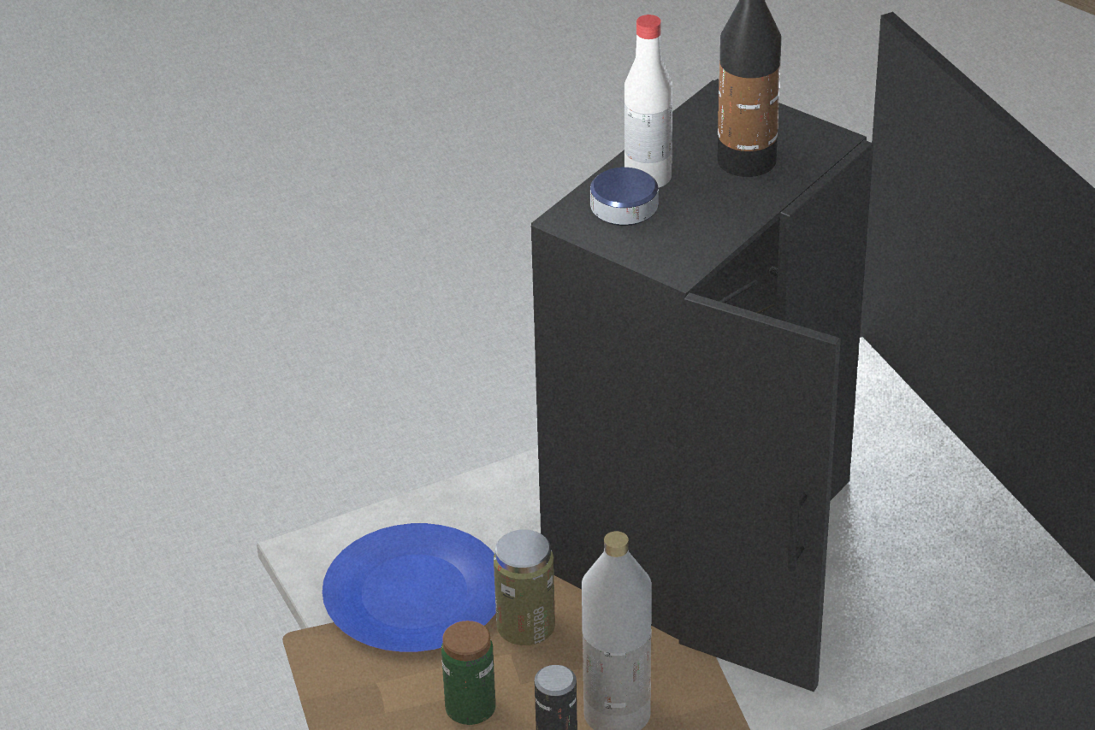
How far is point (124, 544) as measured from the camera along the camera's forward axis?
4.895 meters

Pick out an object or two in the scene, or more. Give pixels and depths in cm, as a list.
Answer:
- jar (524, 587): 343.9 cm
- bottle (648, 105): 322.7 cm

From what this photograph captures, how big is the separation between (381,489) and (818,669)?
1.722 meters

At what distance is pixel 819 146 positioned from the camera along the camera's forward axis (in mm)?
3372

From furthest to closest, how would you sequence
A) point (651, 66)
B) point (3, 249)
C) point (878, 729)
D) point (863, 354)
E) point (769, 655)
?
point (3, 249) > point (878, 729) > point (863, 354) > point (769, 655) > point (651, 66)

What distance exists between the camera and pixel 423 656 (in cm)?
350.4

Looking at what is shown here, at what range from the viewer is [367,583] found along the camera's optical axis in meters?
3.610

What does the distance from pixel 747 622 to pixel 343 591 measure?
0.570m

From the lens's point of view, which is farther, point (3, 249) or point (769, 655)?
point (3, 249)

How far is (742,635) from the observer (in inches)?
135.32

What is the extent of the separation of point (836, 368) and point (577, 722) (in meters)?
0.598

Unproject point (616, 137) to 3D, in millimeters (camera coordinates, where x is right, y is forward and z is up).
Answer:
(156, 5898, 517)

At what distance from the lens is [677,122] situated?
3.422 m

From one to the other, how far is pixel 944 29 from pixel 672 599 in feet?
10.035

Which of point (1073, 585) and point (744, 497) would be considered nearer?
point (744, 497)

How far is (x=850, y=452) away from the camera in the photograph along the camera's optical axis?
12.187ft

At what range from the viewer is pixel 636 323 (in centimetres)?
322.5

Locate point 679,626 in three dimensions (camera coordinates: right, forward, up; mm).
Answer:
(177, 3487, -350)
